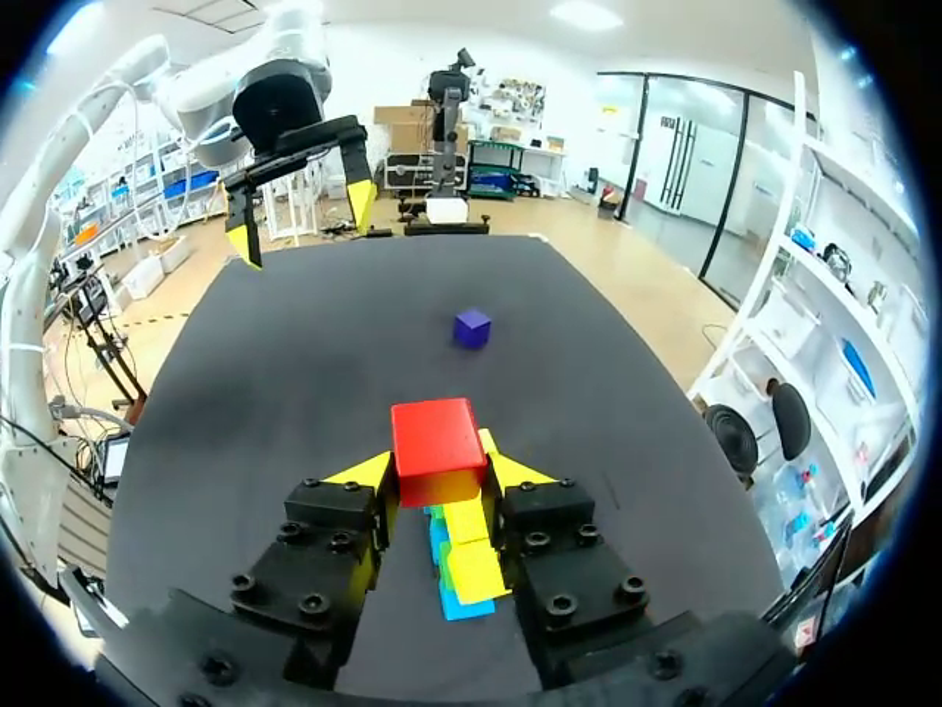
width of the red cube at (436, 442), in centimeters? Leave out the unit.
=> 2.8
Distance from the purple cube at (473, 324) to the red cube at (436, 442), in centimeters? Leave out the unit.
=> 25.2
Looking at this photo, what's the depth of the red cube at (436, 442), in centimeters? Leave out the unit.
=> 9.9
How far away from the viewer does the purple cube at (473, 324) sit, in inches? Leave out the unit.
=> 13.5
